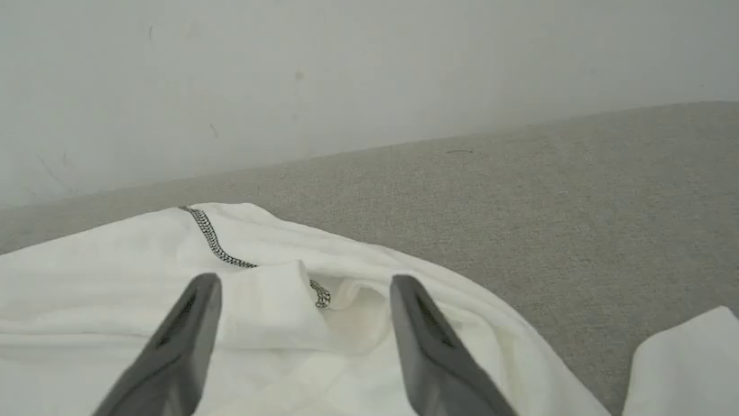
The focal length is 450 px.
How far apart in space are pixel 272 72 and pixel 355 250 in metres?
0.34

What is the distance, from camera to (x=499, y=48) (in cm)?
50.9

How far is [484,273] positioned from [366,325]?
0.08 metres

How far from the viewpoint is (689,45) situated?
0.52 m

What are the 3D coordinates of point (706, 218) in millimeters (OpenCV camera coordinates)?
(202, 7, 294)

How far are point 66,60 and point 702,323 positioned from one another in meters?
0.62

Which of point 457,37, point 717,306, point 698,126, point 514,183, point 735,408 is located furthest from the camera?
point 457,37

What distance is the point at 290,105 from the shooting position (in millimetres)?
536

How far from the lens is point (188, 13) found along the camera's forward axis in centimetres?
46.7

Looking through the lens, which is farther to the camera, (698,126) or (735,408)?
(698,126)

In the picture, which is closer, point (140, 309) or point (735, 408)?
point (735, 408)

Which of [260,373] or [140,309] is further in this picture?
[140,309]

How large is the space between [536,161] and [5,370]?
39.8 centimetres

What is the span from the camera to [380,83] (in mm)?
527

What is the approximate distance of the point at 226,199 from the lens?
38.7 centimetres

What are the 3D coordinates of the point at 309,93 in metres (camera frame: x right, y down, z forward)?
(-0.072, -0.135, 0.529)

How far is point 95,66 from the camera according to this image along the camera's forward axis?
495 millimetres

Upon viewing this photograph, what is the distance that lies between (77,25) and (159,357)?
1.772 ft

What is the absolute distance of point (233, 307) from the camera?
219mm

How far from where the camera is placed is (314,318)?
0.21m

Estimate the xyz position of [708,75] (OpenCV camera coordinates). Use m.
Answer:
(0.370, -0.145, 0.536)

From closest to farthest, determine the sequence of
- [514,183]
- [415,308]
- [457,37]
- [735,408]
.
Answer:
[415,308]
[735,408]
[514,183]
[457,37]

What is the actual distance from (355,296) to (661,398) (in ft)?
0.46
